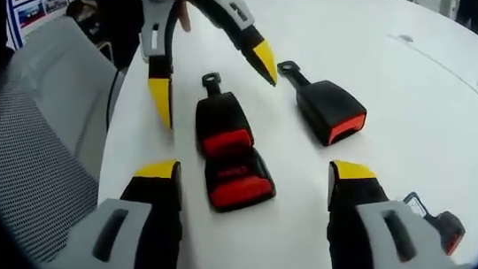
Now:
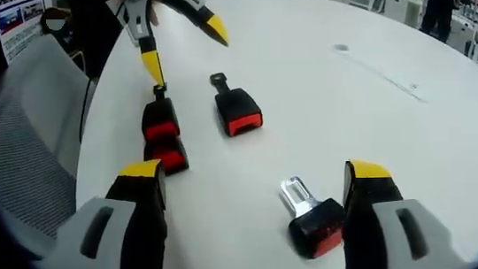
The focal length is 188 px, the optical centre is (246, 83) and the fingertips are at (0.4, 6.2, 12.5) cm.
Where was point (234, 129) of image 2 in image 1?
[334, 136]
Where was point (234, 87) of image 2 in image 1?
[315, 79]
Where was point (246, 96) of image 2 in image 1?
[342, 91]
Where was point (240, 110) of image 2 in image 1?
[341, 111]
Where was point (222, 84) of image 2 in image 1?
[295, 74]
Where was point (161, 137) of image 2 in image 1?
[230, 151]
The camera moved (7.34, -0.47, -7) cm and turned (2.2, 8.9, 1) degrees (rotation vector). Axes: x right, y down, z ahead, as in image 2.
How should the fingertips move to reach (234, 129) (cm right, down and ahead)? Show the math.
Match in image 1: (334, 136)
Lens distortion: too large to triangulate
Depth ≈ 23.5 cm
Right of the camera ≈ -1.6 cm
Down from the camera ≈ 5.9 cm
From the fingertips = (right, down, depth) - fingertips = (-1.6, 5.9, 23.5) - (0.4, 6.2, 12.5) = (-2.0, -0.3, 11.0) cm
Between the fingers? no
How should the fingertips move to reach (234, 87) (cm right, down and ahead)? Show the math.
Match in image 1: (315, 79)
Lens distortion: small
Corrected for the turn = (315, 79) rotated by (-2.2, -8.9, -1) degrees = (283, 85)
Parallax in x = 283 - 234 = 49 px
Pixels from centre = 283 - 246 = 37 px
Depth = (focal length × move right - pixels from centre × move ahead) / parallax = (188 × 7.34 - 37 × (-7)) / 49 = (1379.92 - (-259)) / 49 = 1638.92 / 49 = 33.4 cm
Right of the camera = (x - centre x) × depth / focal length = (234 - 246) × 33.4 / 188 = -2.1 cm
Down from the camera = (y - centre y) × depth / focal length = (87 - 83) × 33.4 / 188 = 0.7 cm
From the fingertips = (right, down, depth) - fingertips = (-2.1, 0.7, 33.4) - (0.4, 6.2, 12.5) = (-2.5, -5.5, 20.9) cm
Between the fingers? no
